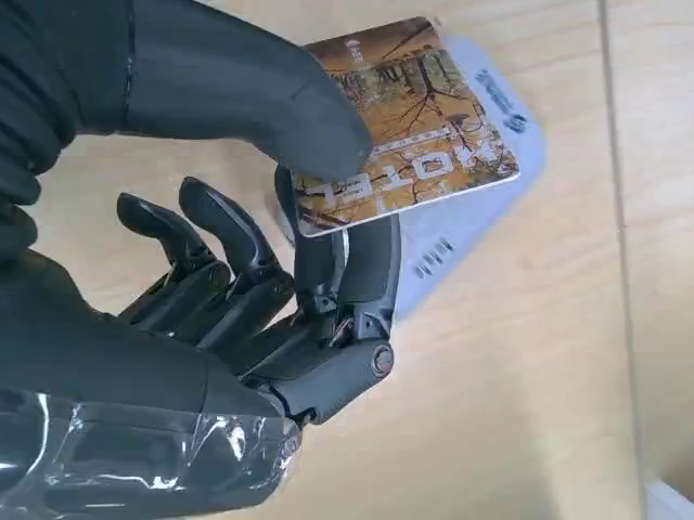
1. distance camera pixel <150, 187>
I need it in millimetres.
about 234 millimeters
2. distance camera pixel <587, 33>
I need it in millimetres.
about 257 millimeters
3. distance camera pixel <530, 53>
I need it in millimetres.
about 252 millimeters
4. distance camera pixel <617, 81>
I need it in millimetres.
about 270 millimeters
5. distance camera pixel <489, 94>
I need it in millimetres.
about 250 millimeters
